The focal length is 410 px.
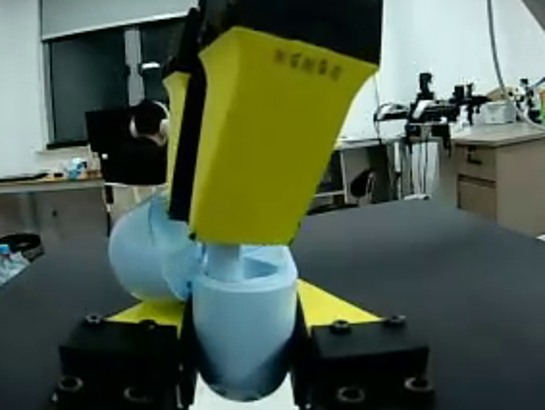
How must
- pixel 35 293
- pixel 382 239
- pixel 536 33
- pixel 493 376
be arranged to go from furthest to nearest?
1. pixel 536 33
2. pixel 382 239
3. pixel 35 293
4. pixel 493 376

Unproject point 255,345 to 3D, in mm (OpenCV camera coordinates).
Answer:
(-3, 32, 89)

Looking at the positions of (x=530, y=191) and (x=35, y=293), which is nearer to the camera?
(x=35, y=293)

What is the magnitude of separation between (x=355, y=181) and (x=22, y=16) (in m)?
2.81

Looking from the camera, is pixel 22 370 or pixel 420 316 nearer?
pixel 22 370

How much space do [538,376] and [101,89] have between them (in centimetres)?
316.6

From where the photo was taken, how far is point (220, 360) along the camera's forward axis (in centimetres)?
8.9

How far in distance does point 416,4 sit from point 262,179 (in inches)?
123.43

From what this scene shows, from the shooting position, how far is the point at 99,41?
9.061 feet

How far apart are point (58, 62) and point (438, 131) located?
2801 mm

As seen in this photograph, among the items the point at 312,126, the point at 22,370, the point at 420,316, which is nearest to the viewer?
the point at 312,126

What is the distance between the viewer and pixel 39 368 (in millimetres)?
272

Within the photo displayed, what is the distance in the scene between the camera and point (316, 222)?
67.9 centimetres

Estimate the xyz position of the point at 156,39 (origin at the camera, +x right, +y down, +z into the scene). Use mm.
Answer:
(-868, -1230, 2776)

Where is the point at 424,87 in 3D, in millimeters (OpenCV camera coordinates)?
(842, -611, 2040)

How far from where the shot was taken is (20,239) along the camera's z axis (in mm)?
2053

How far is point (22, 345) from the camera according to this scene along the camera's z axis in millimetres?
306

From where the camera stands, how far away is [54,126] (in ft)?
9.33

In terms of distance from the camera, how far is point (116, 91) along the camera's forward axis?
9.287 ft

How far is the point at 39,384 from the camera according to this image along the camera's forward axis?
0.25 meters

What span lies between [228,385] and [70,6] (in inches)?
131.64

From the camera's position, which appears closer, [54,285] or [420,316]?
[420,316]

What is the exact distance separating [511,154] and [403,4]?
1.65m
